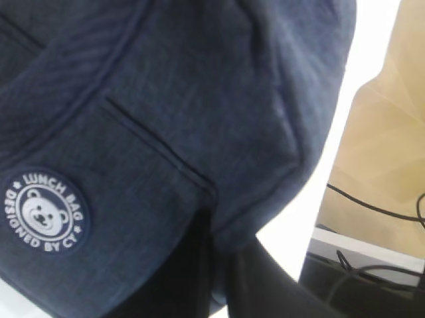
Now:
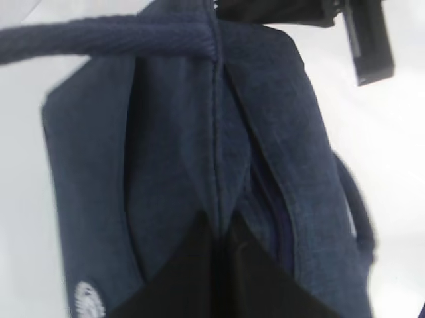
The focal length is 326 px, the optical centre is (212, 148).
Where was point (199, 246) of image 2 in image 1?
on the gripper
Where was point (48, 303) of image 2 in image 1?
out of view
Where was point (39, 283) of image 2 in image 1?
out of view
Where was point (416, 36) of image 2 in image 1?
out of view
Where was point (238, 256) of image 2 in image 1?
on the gripper
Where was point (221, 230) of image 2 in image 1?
on the gripper
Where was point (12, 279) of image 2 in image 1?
out of view
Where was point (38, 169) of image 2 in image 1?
out of view
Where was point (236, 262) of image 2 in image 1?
on the gripper
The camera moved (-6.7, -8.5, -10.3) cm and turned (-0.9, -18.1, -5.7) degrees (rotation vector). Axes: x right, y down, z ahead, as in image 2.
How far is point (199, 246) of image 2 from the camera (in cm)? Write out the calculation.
Match in image 1: it moves with the camera, so can't triangulate
Estimated depth ≈ 9.1 cm
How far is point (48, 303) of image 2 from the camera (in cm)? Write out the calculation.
Match in image 1: out of view, so can't triangulate
Estimated depth ≈ 34.5 cm
